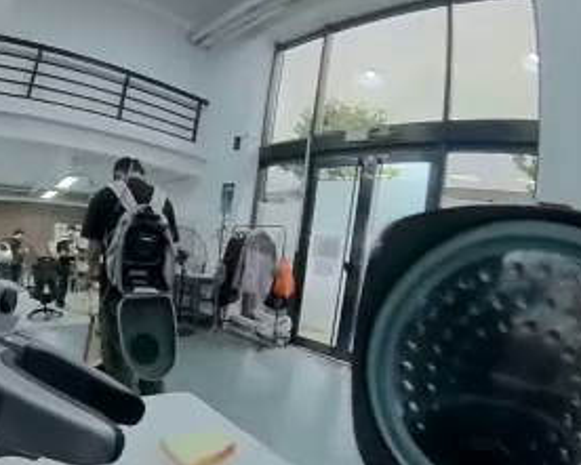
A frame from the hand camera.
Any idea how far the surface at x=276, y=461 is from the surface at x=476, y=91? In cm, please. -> ~369.4 cm
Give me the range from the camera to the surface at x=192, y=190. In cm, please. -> ~539.5 cm
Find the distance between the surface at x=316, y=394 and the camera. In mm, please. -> ~2557 mm
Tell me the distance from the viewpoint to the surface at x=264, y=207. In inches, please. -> ~187.0 in
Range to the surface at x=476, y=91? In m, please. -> ~3.020 m
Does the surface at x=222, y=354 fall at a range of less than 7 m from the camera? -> Yes
